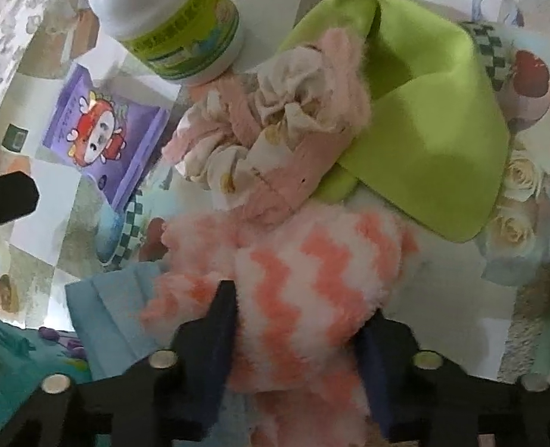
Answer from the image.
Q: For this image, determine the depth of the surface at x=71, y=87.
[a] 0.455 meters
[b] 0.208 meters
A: b
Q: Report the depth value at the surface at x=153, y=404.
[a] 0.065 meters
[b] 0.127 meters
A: a
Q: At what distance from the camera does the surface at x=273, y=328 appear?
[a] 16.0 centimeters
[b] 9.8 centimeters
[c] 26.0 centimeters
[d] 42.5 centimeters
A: b
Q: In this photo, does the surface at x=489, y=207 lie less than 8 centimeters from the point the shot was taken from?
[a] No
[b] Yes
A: a
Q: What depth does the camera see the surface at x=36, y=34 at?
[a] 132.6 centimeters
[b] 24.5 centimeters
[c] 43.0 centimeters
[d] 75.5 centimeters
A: b
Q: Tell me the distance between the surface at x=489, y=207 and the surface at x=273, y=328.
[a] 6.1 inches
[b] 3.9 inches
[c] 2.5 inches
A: b
